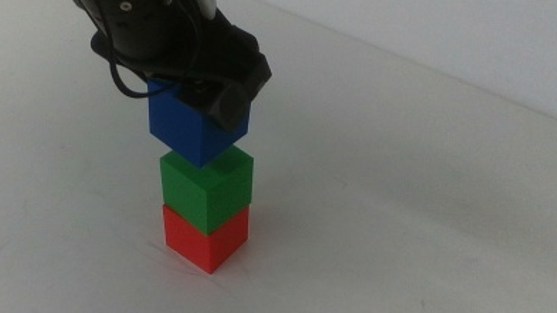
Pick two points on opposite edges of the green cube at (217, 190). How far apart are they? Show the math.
True size ≈ 6.8 cm
Edges: (163, 195), (251, 187)
Apparent size = √((251 − 163)² + (195 − 187)²) = 88 px
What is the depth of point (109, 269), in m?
0.52
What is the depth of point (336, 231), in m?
0.55
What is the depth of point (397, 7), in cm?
70.3
